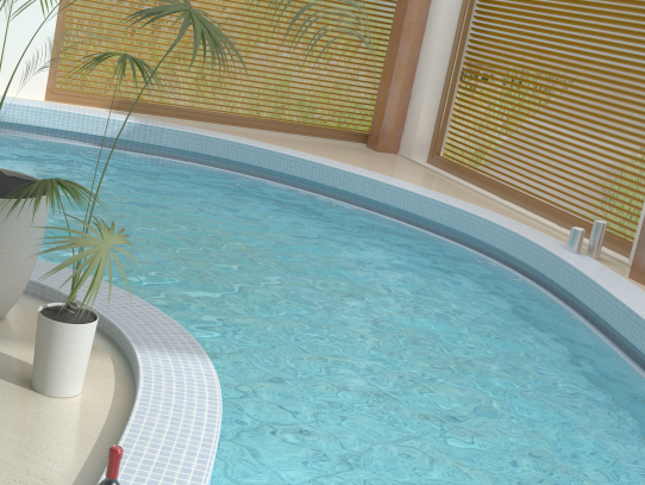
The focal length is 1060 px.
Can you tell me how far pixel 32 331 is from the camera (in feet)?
16.1

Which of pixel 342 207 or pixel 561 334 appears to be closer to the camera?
pixel 561 334

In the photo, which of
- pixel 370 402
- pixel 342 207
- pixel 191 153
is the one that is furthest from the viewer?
pixel 191 153

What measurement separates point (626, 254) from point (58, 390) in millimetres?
6501

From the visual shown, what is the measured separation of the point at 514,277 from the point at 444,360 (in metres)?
2.69

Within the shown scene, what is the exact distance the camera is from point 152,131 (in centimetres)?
1097

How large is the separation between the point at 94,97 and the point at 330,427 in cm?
752

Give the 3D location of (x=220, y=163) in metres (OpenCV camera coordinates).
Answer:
(-1.08, -0.84, 11.17)

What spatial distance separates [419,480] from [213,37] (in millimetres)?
2250

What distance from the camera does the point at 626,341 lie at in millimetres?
7632

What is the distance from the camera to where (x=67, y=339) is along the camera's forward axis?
4200mm

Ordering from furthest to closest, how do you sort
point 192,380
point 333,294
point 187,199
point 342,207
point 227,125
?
point 227,125, point 342,207, point 187,199, point 333,294, point 192,380

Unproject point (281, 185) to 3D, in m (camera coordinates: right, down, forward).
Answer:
(-0.43, -0.59, 10.94)

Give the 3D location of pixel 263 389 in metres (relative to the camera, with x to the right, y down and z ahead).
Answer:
(-0.31, 0.76, 5.52)

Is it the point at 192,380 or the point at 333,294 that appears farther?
the point at 333,294

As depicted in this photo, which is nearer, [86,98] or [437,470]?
[437,470]

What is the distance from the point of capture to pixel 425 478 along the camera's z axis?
16.1 ft

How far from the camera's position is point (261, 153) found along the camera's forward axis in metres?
11.0

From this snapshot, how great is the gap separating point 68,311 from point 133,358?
534 mm

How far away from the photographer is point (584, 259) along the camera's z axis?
8.72 m

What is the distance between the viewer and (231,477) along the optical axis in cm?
451

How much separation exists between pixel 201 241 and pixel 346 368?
7.94 ft

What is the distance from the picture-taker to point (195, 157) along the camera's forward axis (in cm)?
1118
